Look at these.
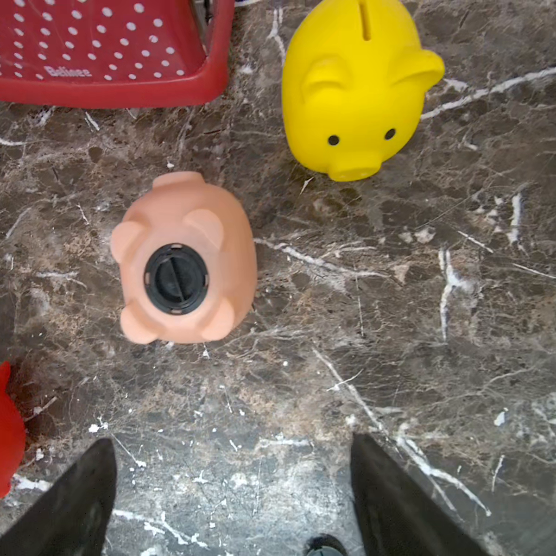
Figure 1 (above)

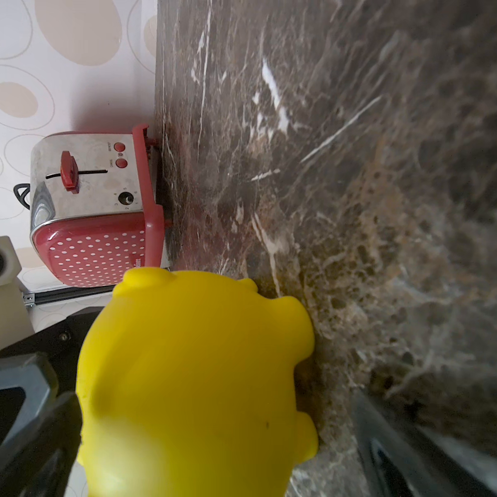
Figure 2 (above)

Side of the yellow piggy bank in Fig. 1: right.
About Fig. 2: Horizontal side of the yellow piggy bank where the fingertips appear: right
